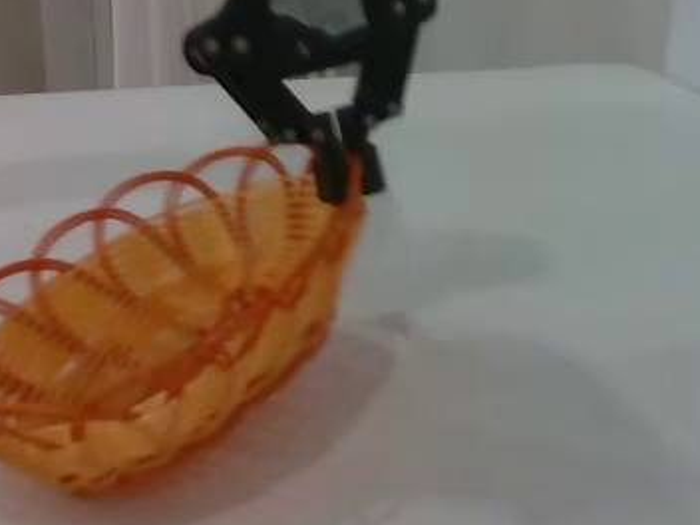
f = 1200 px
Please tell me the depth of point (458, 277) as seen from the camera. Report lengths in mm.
About 527 millimetres from the camera.
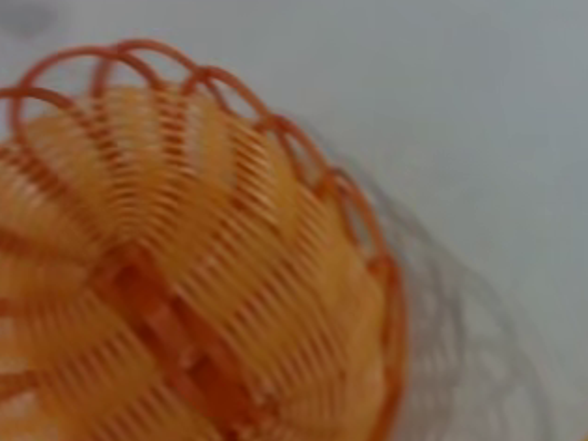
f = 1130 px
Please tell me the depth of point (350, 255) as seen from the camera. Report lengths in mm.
About 311 millimetres from the camera.
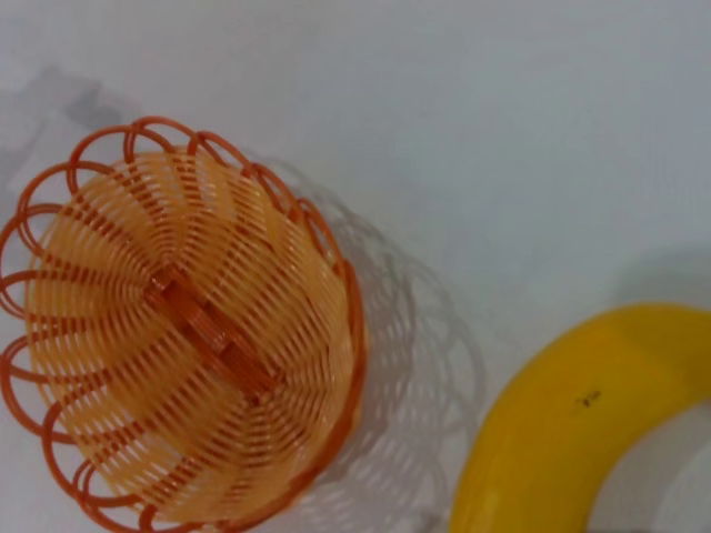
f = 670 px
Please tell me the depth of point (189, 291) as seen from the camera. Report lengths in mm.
About 282 millimetres from the camera.
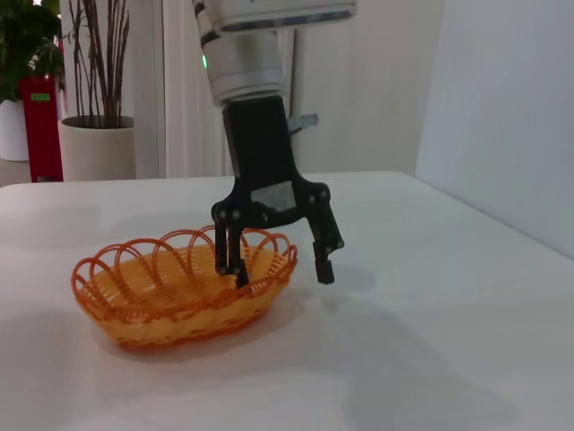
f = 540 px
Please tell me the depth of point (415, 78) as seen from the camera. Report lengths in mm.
About 1149 millimetres from the camera.
